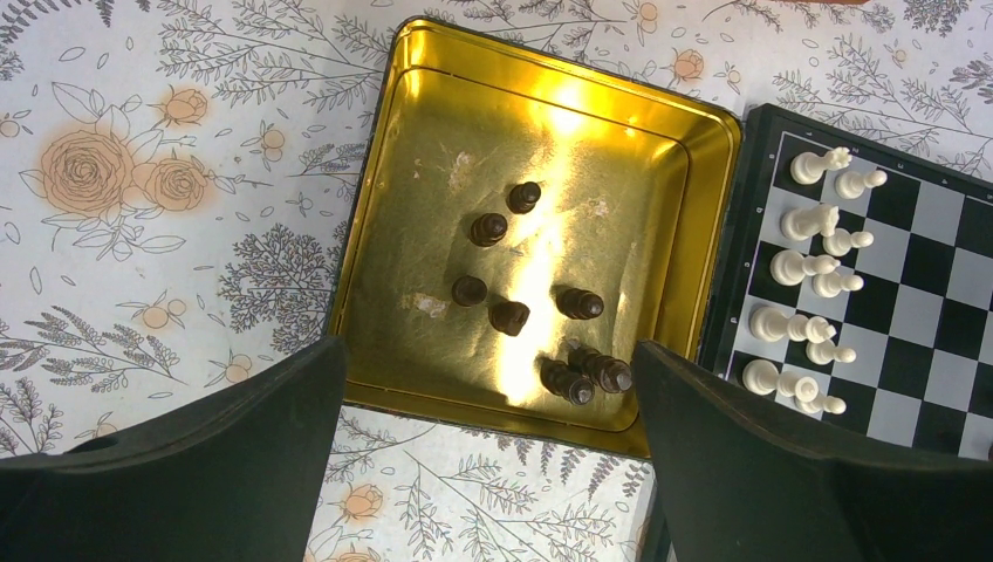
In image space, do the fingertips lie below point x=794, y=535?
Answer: no
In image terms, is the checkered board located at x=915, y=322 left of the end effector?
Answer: no
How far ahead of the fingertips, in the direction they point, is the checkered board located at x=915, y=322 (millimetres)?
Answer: roughly 92 mm
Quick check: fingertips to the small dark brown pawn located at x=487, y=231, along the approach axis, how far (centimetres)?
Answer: roughly 8.7 cm
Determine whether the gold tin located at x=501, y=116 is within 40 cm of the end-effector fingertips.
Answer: yes
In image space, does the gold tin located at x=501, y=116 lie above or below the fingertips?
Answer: above
